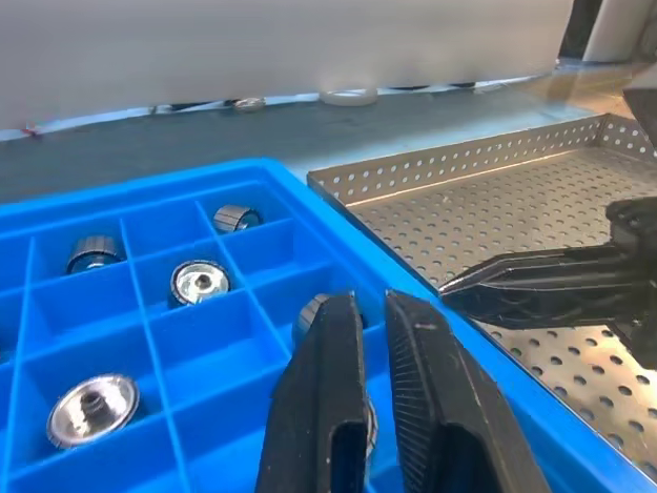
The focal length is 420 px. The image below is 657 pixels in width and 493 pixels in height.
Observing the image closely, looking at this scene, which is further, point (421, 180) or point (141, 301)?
point (421, 180)

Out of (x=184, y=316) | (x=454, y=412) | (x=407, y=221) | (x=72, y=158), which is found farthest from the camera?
(x=72, y=158)

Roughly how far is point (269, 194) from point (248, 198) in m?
0.02

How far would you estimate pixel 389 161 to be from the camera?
1.223 feet

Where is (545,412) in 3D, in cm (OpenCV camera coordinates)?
(7.3, 5.6, 13.7)

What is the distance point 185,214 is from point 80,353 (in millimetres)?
123

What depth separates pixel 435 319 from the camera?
0.271ft

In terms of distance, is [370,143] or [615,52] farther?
[615,52]

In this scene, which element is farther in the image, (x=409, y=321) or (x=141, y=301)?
(x=141, y=301)

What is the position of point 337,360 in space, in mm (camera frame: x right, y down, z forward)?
(2, 20, 71)

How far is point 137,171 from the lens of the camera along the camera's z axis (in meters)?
0.42

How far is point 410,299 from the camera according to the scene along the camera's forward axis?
0.295 ft

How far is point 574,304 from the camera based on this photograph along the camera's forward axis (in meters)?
0.16

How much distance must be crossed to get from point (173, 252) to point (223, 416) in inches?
4.33

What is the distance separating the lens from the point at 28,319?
0.633ft

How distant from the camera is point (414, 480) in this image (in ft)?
0.23

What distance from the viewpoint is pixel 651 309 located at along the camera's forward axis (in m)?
0.16

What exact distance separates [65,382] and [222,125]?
418mm

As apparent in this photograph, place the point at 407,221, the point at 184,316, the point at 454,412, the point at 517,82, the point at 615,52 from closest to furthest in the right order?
1. the point at 454,412
2. the point at 184,316
3. the point at 407,221
4. the point at 517,82
5. the point at 615,52

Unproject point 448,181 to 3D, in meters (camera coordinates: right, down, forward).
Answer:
(0.117, -0.063, 0.404)

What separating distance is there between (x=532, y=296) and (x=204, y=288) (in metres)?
0.16

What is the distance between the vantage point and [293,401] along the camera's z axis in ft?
0.22

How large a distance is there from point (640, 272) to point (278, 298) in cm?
16.3
